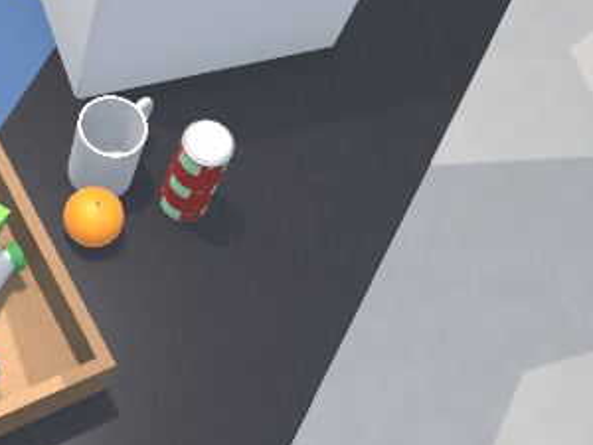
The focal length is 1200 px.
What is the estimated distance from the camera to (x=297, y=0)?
4.382 ft

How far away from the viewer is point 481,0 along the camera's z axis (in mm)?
1557

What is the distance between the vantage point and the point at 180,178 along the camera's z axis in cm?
123.4

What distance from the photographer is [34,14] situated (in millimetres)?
1370

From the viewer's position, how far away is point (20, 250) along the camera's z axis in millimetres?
1184

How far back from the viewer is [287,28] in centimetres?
138.3

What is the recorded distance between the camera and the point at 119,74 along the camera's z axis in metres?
1.325

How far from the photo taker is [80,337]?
1.157 m
